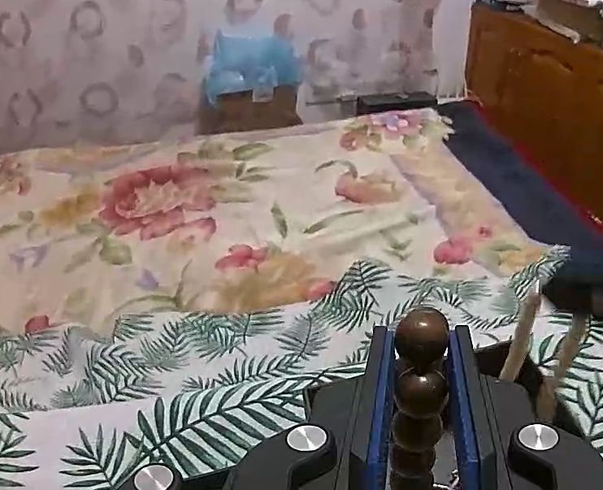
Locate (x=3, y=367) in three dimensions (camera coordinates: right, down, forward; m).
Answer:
(-0.475, 0.189, 0.662)

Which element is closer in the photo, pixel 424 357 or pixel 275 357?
pixel 424 357

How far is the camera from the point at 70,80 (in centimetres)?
176.0

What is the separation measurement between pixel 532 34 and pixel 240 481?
1.960 meters

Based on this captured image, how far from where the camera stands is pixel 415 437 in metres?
0.124

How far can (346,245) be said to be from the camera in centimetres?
92.6

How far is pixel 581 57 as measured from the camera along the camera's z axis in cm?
140.3

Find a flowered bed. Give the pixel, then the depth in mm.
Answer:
(196,218), 1018 mm

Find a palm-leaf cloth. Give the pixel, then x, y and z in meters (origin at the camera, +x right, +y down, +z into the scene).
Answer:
[114,435], at (-0.126, 0.121, 0.292)

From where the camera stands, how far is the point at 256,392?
1.040 feet

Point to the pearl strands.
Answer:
(523, 343)

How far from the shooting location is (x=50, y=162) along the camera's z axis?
1182mm

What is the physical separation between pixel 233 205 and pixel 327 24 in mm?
1174

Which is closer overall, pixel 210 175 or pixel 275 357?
pixel 275 357

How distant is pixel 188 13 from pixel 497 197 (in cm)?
138.5

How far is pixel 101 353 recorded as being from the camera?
2.157 feet

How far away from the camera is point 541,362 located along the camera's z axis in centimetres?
31.6

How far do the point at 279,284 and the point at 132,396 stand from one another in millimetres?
323

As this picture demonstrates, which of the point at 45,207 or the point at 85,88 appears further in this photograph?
the point at 85,88

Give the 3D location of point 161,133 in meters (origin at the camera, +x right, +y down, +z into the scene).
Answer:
(-0.592, -0.441, 1.977)
